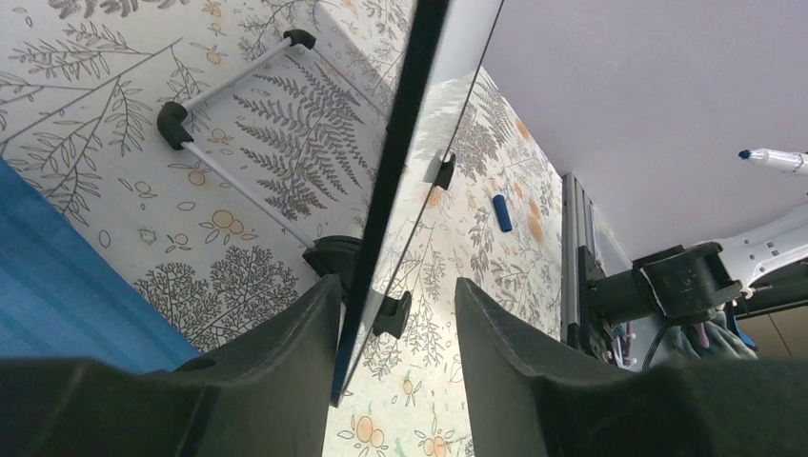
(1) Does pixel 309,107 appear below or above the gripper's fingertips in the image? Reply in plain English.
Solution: Pixel 309,107 appears above the gripper's fingertips in the image.
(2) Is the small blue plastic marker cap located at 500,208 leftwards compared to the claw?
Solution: no
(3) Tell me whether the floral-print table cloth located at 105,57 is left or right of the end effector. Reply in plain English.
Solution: Left.
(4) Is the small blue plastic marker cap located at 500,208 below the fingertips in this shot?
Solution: No.
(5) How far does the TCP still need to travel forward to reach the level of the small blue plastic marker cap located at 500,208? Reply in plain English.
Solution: The small blue plastic marker cap located at 500,208: 22.9cm.
